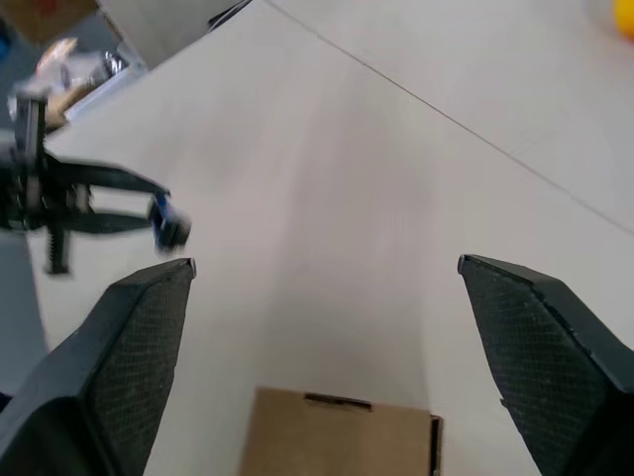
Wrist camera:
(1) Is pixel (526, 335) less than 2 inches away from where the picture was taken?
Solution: no
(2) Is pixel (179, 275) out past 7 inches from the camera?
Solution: no
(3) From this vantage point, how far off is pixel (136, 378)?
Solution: 2.6 inches
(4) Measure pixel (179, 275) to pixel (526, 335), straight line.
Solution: 3.0 inches
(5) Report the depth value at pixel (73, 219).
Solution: 9.2 inches
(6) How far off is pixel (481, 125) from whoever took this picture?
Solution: 12.3 inches
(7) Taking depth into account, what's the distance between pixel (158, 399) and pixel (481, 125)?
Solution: 12.3 inches
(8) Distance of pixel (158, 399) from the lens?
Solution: 3.0 inches
